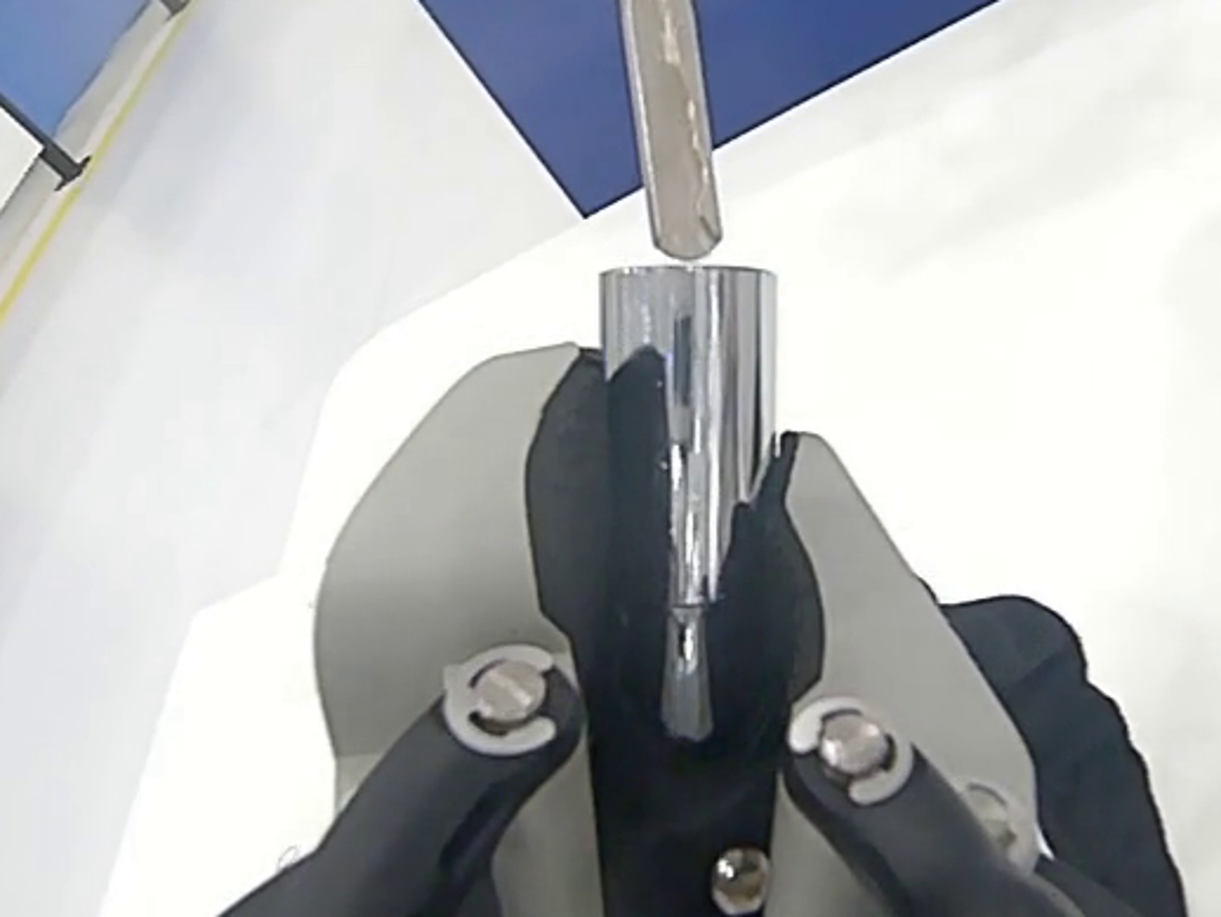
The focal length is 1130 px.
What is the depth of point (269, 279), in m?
2.56
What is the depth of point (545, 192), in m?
2.13
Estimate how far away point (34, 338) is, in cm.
324.3
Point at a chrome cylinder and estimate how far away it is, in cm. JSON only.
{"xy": [682, 338], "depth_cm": 11.6}
